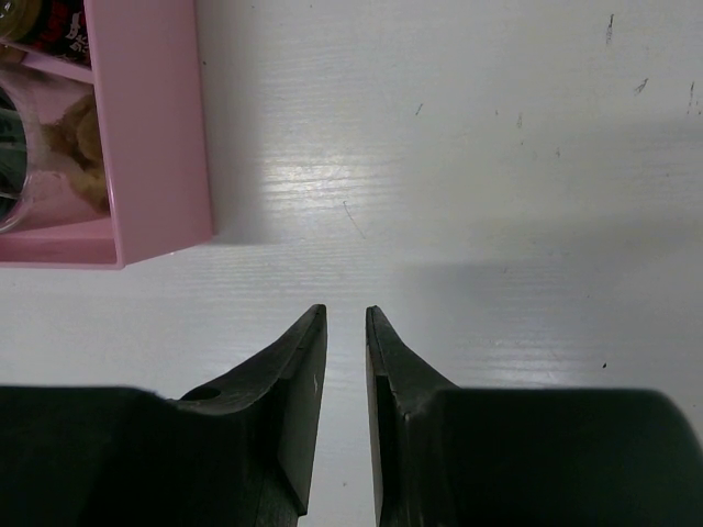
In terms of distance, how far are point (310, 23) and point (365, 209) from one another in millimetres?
93

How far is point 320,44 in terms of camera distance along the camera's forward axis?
0.683 feet

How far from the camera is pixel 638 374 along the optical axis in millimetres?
206

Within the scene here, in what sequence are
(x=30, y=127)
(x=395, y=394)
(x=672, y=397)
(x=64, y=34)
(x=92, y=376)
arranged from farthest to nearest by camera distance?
1. (x=92, y=376)
2. (x=672, y=397)
3. (x=64, y=34)
4. (x=30, y=127)
5. (x=395, y=394)

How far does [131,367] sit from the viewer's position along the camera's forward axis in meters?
0.263

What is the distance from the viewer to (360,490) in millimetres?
247

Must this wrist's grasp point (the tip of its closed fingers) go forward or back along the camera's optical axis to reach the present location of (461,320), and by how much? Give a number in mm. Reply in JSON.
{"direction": "forward", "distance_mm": 69}

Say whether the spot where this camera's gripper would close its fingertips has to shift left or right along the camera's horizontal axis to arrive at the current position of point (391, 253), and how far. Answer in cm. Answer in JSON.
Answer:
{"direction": "right", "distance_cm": 2.1}

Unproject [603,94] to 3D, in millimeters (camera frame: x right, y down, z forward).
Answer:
(107, -73, 189)

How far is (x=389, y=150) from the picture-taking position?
0.692ft

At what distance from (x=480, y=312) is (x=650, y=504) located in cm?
19.2

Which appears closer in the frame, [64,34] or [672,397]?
[64,34]

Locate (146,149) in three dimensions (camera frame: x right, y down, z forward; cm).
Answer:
(-9.1, -4.7, 18.1)

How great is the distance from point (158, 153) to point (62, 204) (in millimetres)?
43

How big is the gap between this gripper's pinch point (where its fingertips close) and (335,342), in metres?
0.089

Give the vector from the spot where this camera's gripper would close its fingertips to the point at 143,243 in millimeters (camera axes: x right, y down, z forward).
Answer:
(-85, -26, 29)

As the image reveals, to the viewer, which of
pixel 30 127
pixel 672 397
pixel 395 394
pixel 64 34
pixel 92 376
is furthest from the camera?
pixel 92 376

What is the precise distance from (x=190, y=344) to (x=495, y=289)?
175 millimetres

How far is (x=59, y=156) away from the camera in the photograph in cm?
16.5

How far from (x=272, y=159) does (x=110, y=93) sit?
80 mm

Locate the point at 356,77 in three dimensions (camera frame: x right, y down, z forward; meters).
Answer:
(-0.002, -0.088, 0.208)

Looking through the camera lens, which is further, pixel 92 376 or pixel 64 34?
pixel 92 376

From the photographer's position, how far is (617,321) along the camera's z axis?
204mm

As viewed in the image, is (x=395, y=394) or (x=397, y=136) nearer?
(x=395, y=394)

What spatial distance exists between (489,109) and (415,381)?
6.19 inches

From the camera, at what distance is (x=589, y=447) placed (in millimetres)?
31

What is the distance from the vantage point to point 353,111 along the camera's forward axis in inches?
8.30
